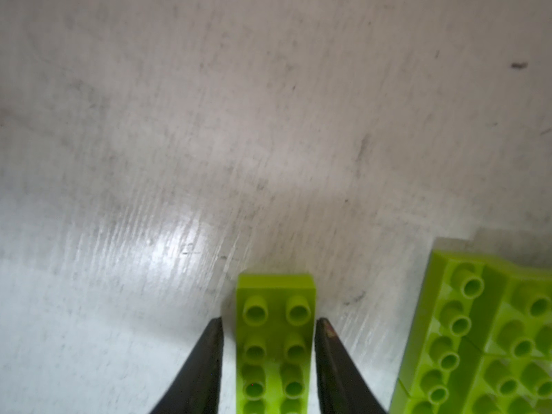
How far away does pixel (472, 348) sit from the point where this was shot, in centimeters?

9.8 cm

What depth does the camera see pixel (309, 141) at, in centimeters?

9.2 cm

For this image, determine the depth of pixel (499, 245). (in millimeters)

111 mm

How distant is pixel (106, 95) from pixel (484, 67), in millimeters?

146 mm

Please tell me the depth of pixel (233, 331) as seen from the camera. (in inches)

4.2 in

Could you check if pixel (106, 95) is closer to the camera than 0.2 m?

yes

